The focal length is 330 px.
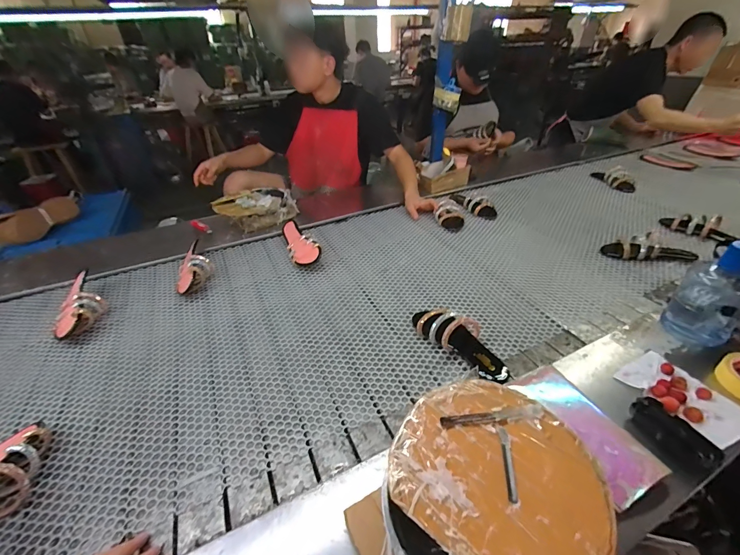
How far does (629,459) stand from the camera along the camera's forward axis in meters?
0.465

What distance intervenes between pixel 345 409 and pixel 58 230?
3.868 ft

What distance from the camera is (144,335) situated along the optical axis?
30.26 inches

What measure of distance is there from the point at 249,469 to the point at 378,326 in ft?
1.227

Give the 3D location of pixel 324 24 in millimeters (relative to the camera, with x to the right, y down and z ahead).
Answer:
(-201, -1109, 1460)

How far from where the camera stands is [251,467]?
518mm

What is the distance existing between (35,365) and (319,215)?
84.6cm

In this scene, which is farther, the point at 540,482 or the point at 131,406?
the point at 131,406

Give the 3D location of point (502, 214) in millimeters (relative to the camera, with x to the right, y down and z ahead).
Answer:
(484, -230, 1211)

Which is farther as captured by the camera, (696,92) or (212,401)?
(696,92)

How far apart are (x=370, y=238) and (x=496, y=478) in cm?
79.6

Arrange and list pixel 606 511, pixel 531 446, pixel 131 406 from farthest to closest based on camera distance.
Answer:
pixel 131 406 > pixel 531 446 > pixel 606 511

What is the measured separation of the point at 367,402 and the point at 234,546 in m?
0.275

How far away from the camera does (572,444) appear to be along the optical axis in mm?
425

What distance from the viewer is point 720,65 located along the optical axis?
1747 millimetres

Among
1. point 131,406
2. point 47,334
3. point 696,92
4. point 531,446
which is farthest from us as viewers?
point 696,92

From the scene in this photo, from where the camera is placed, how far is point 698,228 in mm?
1022

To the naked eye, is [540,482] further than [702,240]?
No

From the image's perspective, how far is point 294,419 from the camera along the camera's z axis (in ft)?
1.913

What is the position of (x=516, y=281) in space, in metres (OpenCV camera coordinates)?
(0.389, 0.012, 0.884)

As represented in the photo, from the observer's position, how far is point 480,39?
1534 mm

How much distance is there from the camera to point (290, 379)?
2.155ft

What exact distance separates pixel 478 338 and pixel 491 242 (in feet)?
1.434
